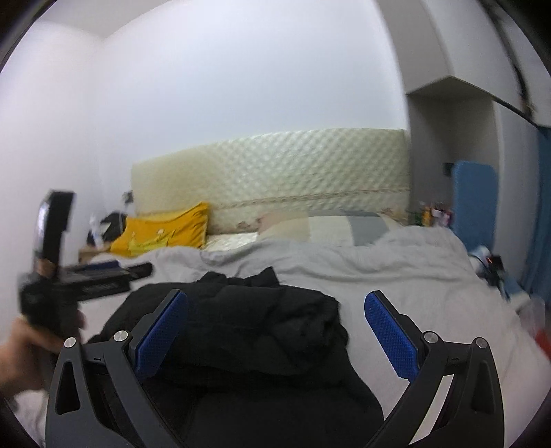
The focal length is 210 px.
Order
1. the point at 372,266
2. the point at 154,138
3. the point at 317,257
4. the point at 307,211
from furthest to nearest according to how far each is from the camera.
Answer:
1. the point at 154,138
2. the point at 307,211
3. the point at 317,257
4. the point at 372,266

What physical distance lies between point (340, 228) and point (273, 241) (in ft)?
0.882

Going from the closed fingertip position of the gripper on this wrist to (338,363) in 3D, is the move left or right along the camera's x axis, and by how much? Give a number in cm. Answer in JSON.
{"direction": "right", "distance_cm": 9.2}

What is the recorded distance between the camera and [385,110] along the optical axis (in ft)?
3.026

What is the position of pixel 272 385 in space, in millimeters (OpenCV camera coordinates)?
(-2, 221, 242)

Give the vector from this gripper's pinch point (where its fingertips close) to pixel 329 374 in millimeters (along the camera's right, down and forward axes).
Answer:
(78, 168, 114)

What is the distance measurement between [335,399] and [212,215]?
1.033m

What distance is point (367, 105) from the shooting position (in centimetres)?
92.8

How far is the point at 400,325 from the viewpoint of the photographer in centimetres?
7.3

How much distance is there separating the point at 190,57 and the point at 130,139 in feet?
2.235

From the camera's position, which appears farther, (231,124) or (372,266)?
(231,124)

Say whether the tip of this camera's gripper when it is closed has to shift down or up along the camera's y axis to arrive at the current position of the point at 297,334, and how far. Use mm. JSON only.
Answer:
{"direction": "down", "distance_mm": 119}

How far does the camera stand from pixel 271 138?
98.4 cm

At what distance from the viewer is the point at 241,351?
262mm

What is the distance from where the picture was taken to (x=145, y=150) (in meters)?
1.125

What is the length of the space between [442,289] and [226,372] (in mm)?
542

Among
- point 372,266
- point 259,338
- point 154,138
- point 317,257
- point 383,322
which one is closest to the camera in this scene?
point 383,322

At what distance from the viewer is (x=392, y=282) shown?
493mm

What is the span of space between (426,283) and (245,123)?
107.7cm

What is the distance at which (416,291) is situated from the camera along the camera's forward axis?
43.9 cm

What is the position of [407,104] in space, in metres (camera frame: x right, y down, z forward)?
(0.726, -0.682, 0.834)

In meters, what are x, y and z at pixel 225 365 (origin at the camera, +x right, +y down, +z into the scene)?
(-0.067, 0.187, 0.245)

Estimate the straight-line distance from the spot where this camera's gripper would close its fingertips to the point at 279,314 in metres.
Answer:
0.222

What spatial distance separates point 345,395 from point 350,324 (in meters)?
0.193

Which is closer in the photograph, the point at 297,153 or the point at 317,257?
the point at 317,257

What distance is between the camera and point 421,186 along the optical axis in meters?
0.964

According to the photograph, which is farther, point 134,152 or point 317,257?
point 134,152
